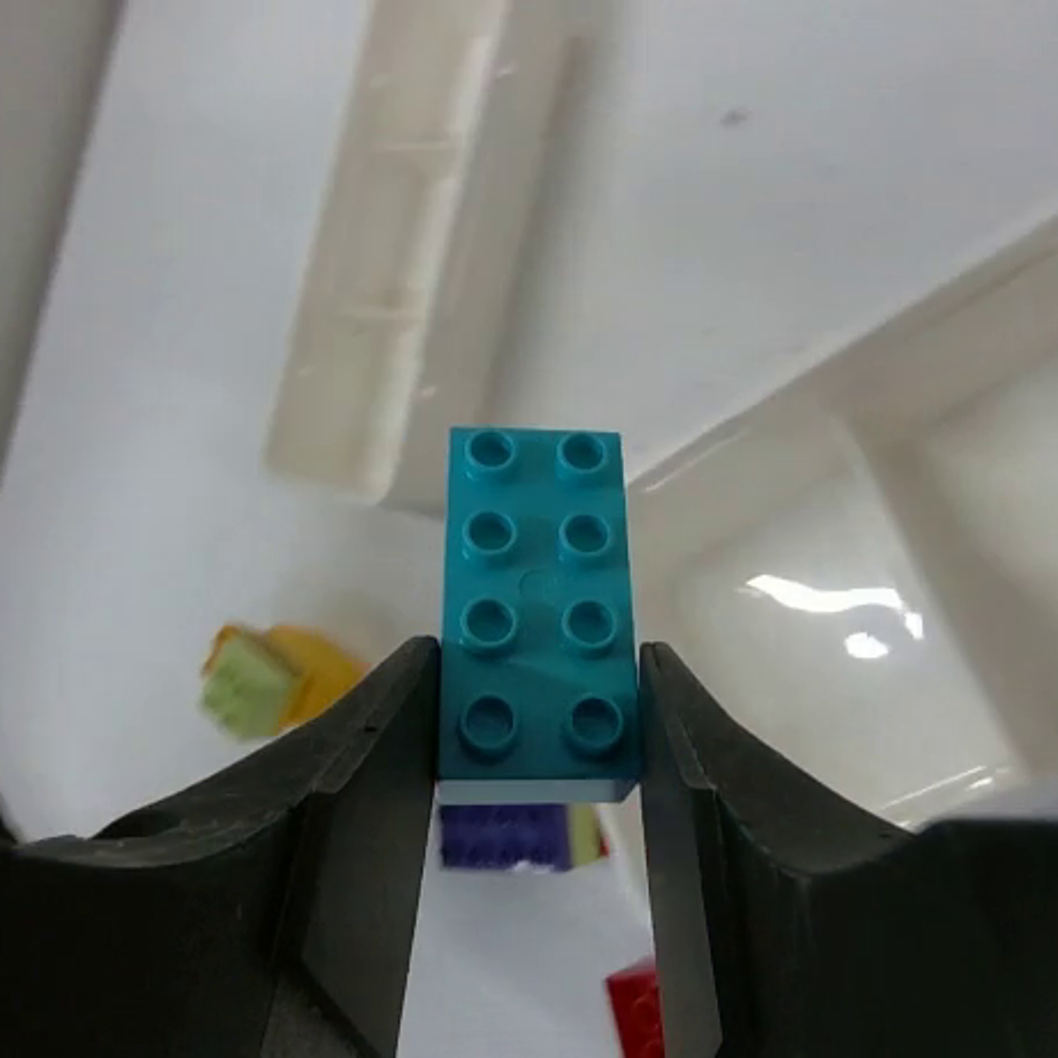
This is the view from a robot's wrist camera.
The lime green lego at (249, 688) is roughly 0.042 m across.
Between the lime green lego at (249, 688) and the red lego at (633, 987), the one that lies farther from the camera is the lime green lego.
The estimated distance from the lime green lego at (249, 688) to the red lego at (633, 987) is 0.220 m.
